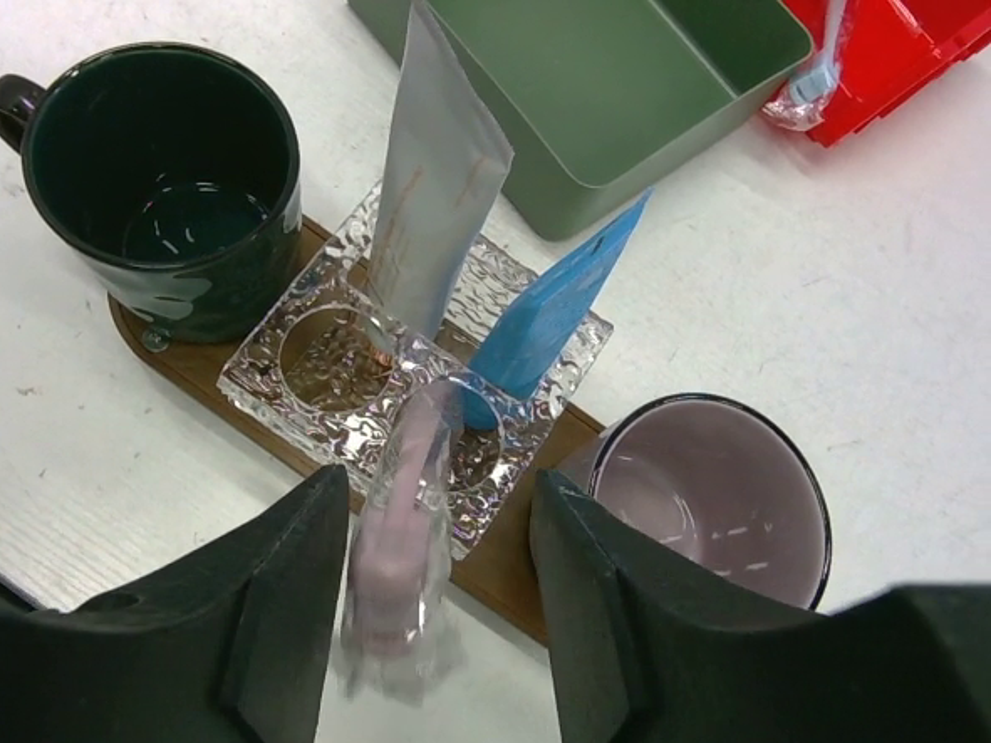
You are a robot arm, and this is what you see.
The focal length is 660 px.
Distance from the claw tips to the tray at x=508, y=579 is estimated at 15.5 cm.
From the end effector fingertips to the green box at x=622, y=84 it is 35.0 cm.
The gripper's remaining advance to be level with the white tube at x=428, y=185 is 7.4 cm.
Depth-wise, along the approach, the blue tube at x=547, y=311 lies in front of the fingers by 4.8 cm.
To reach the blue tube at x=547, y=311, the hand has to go right.
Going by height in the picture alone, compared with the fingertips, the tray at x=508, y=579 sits lower.
